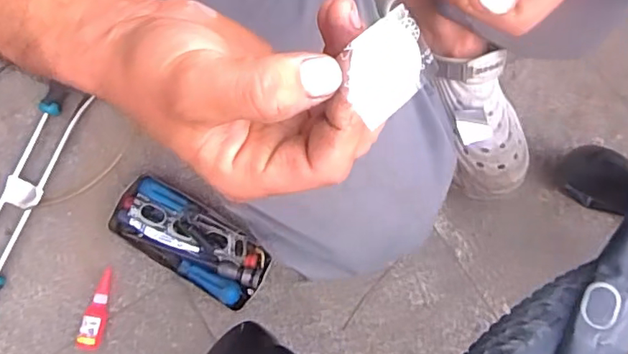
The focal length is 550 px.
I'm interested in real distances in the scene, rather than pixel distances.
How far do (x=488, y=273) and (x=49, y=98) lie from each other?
23.29 inches

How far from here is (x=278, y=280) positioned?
0.679 m

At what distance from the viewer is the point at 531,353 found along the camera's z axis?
434 mm

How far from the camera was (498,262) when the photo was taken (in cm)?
69.8

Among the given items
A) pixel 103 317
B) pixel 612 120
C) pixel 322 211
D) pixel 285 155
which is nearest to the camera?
pixel 285 155

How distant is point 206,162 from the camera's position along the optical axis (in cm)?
23.6

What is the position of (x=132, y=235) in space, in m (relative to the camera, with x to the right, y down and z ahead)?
(-0.222, 0.071, 0.664)

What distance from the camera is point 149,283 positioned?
2.219ft

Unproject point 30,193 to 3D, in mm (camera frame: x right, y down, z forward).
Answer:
(-351, 21, 666)

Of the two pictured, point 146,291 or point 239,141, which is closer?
point 239,141

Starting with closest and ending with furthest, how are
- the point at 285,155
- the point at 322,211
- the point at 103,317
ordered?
1. the point at 285,155
2. the point at 322,211
3. the point at 103,317

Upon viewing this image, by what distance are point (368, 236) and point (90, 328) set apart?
0.398 m

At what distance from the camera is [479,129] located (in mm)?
625

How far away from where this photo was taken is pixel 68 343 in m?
0.656

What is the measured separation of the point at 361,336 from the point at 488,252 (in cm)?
18.8

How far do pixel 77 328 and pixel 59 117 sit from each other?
0.867 ft

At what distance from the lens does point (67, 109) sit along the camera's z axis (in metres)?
0.696

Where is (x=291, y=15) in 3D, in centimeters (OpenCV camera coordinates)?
(-1.7, -11.8, 39.3)

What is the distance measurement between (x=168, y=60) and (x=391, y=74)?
0.089 meters

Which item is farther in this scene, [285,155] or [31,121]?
[31,121]

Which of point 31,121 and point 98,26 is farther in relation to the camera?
point 31,121

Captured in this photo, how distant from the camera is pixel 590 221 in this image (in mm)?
710

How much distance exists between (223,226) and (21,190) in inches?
10.11
